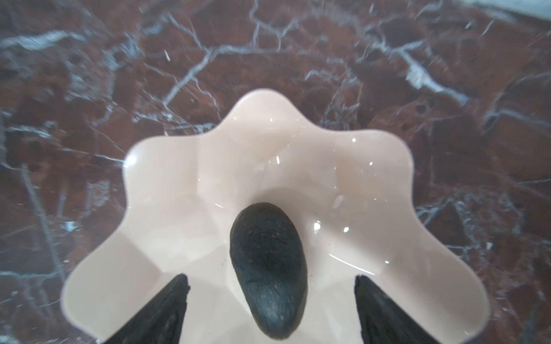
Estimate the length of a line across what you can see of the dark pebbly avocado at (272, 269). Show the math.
Actual size ≈ 4.8 cm
Endpoints: (239, 282), (304, 258)
Apparent size = √((304 - 239)² + (282 - 258)²) = 69 px
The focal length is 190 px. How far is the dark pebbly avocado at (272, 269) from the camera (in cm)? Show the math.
Distance from the camera = focal length · actual size / apparent size = 190 · 4.8 / 69 = 13.2 cm
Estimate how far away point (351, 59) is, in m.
0.214
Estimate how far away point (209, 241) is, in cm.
17.9
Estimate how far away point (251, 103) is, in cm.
14.0
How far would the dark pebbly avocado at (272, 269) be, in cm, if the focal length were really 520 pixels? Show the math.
Distance from the camera = focal length · actual size / apparent size = 520 · 4.8 / 69 = 36.2 cm
